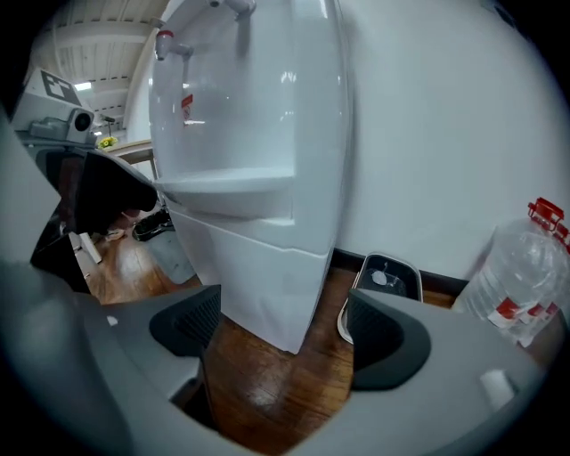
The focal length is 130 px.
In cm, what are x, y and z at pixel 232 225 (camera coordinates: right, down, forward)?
(-5.2, 0.0, 13.1)

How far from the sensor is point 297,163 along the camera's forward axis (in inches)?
3.05

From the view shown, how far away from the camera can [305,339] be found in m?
0.307

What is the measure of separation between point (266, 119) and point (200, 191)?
0.081 m

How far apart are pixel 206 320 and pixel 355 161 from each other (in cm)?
39.8

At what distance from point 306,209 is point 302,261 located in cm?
4.8

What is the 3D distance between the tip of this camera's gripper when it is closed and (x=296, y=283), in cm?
3.2

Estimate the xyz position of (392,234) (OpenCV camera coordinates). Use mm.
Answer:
(312, 27, 326)

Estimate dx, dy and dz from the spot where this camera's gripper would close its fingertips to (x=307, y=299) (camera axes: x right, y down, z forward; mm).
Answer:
(33, 30, 30)

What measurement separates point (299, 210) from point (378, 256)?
0.396 m

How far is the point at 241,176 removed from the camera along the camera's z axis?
8.2cm

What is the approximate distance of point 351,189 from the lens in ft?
1.103

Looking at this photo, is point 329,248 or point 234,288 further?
point 234,288

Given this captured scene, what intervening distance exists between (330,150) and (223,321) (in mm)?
490

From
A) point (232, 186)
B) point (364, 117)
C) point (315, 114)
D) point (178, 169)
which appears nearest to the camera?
point (315, 114)

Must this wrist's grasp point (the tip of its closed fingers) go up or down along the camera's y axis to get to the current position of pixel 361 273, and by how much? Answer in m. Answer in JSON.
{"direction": "down", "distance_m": 0.068}

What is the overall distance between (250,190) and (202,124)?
13.5cm

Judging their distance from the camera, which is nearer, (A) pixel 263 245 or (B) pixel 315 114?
(B) pixel 315 114

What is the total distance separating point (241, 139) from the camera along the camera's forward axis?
0.114m

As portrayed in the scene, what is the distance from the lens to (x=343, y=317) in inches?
11.57

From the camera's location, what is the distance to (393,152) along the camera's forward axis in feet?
0.826

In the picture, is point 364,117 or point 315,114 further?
point 364,117

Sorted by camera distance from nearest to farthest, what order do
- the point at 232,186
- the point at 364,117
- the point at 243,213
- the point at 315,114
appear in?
1. the point at 315,114
2. the point at 232,186
3. the point at 243,213
4. the point at 364,117

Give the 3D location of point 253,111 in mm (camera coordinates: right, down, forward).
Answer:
(-27, -101, 97)

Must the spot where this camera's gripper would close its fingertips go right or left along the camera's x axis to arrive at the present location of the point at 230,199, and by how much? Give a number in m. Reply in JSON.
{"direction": "left", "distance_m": 0.035}

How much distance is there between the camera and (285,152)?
0.098 m

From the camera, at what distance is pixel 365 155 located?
0.284m
